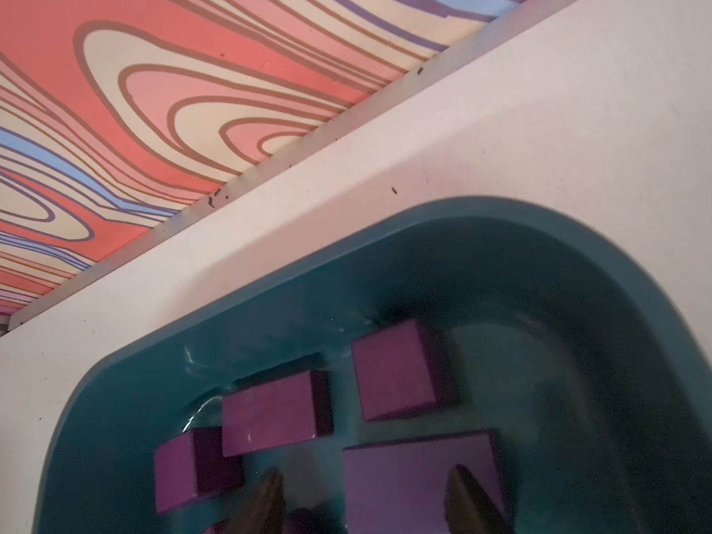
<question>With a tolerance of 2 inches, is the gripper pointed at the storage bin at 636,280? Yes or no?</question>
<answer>no</answer>
